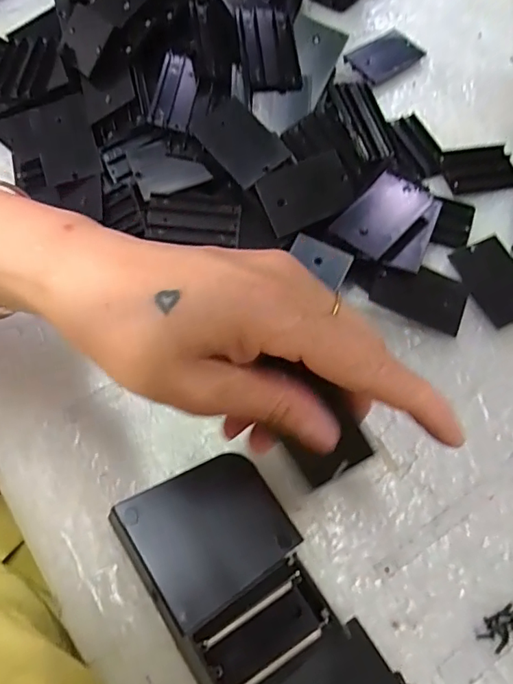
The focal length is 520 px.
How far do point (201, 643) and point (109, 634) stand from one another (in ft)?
0.164

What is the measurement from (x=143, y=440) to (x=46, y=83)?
0.247 m

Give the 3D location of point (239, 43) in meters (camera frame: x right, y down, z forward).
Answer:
(-0.011, -0.190, 0.329)

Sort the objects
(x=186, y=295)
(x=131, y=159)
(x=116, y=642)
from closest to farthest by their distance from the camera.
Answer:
1. (x=186, y=295)
2. (x=116, y=642)
3. (x=131, y=159)

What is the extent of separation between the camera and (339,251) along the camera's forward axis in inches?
11.87

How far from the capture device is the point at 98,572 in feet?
0.827

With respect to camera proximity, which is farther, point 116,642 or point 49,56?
point 49,56

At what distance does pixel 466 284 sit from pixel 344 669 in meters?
0.218

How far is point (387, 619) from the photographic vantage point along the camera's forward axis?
0.248 metres

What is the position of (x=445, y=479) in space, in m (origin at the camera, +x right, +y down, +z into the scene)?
(0.099, 0.072, 0.273)

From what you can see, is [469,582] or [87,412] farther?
[87,412]

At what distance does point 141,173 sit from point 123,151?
2.3 centimetres

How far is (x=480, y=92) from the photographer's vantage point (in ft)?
1.265

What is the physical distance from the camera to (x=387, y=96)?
37.5 centimetres

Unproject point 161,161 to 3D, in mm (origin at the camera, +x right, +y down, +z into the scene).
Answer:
(-59, -113, 324)

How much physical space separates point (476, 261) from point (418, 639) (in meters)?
0.213

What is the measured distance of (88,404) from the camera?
0.286 meters

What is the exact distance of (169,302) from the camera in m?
0.167

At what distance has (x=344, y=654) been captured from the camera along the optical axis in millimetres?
238

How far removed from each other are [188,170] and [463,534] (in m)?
0.259

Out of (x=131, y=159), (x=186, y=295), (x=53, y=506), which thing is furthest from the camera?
(x=131, y=159)

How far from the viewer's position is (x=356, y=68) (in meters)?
0.383

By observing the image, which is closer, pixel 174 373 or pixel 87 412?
pixel 174 373
